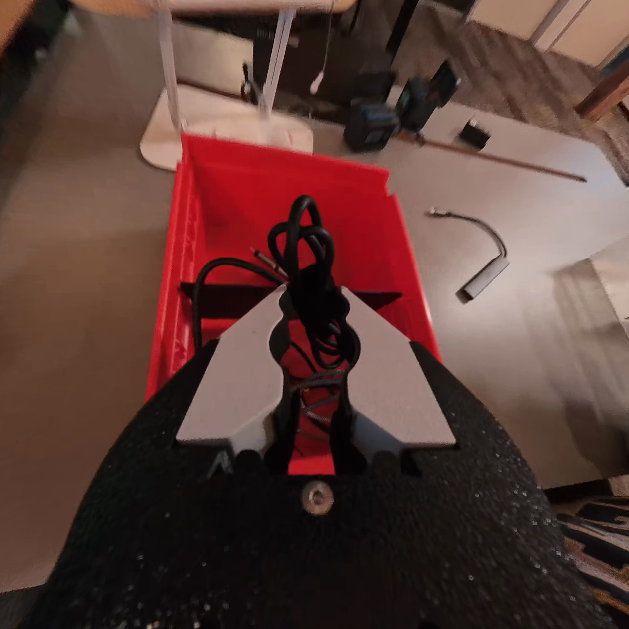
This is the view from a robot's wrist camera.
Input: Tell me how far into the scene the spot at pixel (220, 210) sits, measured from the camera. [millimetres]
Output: 309 mm
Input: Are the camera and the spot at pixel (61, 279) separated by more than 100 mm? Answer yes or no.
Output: yes
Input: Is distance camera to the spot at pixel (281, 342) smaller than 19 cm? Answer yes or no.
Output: yes
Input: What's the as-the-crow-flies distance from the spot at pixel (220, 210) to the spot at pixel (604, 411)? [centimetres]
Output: 58.9 cm
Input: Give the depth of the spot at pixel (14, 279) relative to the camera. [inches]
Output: 9.9 in
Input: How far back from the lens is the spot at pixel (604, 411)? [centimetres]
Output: 37.7 cm
